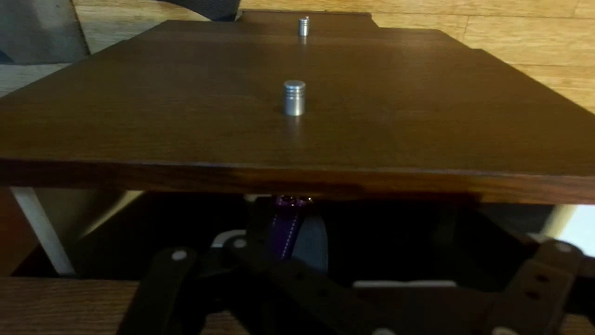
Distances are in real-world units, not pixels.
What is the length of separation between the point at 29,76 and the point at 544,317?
58.82 inches

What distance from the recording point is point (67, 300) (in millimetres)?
171

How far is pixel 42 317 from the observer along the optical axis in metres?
0.163

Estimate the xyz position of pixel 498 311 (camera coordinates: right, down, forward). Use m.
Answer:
(0.044, 0.032, 0.075)

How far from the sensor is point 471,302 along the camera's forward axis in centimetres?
8.9

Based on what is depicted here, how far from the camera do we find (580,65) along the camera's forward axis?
1.103 m

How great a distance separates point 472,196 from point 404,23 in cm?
105.3

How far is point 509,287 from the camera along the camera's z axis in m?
0.087

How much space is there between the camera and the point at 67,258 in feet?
0.680

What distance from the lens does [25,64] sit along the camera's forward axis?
1140mm

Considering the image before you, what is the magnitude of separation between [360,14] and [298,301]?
1.048m

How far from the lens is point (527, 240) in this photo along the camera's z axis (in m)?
0.115

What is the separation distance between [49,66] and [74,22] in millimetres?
193

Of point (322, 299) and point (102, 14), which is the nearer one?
point (322, 299)

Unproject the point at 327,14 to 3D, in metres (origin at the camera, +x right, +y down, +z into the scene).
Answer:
(0.083, -0.448, 0.988)

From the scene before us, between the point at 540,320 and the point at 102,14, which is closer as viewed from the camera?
the point at 540,320

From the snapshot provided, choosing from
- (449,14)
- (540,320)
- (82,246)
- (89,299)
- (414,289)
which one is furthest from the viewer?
(449,14)
